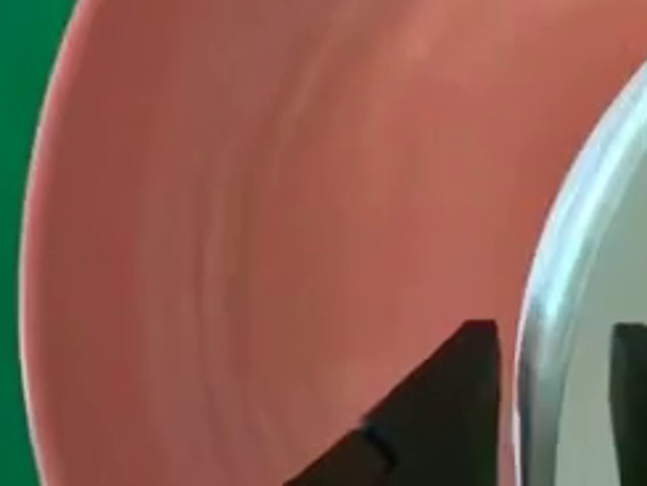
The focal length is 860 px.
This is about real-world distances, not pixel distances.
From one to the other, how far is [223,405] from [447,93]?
0.075 metres

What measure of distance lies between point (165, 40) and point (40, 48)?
0.120ft

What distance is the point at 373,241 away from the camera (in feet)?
0.575

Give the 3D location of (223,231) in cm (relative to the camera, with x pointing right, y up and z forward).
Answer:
(-1.8, 0.2, 16.4)

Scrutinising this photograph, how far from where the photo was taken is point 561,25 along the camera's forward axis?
0.172 metres

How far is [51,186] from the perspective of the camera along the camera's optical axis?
148mm

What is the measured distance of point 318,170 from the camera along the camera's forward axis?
0.171 m

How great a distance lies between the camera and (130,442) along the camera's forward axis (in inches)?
6.16

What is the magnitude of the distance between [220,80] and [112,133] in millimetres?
21

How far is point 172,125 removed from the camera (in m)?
0.154

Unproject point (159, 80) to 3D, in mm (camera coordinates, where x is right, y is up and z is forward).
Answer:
(-27, 28, 151)

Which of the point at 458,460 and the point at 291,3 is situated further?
the point at 291,3

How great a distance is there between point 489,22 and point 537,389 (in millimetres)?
91

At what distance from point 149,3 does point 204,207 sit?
37 mm

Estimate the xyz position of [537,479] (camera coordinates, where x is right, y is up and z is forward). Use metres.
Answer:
(0.028, -0.031, 0.110)

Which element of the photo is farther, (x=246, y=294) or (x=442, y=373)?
(x=246, y=294)

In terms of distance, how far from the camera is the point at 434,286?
0.177m

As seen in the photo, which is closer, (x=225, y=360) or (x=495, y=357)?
(x=495, y=357)

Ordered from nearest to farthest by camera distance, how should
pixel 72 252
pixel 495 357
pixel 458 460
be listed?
1. pixel 458 460
2. pixel 495 357
3. pixel 72 252

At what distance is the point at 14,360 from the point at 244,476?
0.052 metres

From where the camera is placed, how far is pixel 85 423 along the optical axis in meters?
0.153

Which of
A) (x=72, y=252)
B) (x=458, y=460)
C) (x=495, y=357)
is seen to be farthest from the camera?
(x=72, y=252)

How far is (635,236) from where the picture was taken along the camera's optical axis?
127 millimetres
